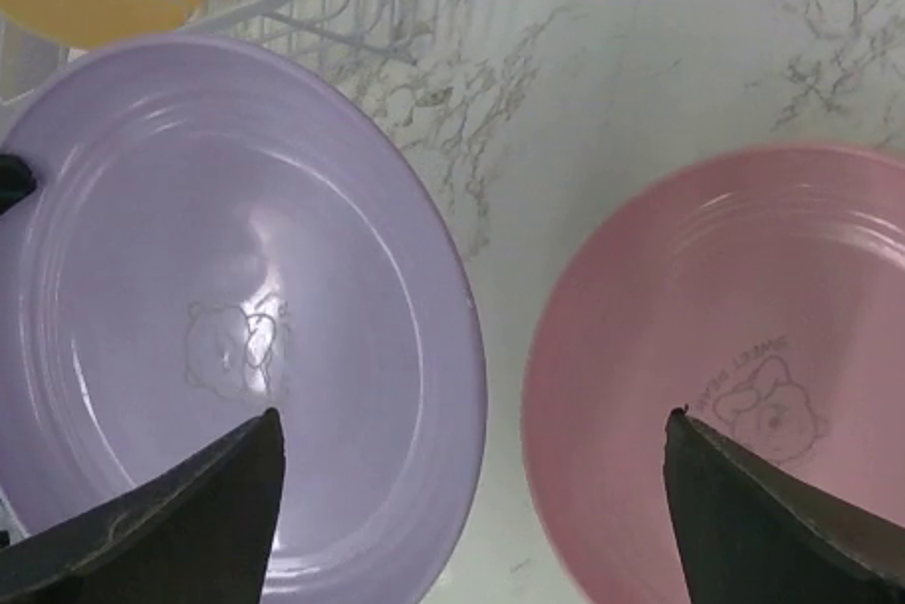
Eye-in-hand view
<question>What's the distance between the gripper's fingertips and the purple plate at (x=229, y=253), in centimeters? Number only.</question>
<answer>13.7</answer>
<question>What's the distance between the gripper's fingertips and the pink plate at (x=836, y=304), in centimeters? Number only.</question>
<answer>19.8</answer>
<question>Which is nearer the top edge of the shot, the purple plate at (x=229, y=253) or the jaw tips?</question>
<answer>the purple plate at (x=229, y=253)</answer>
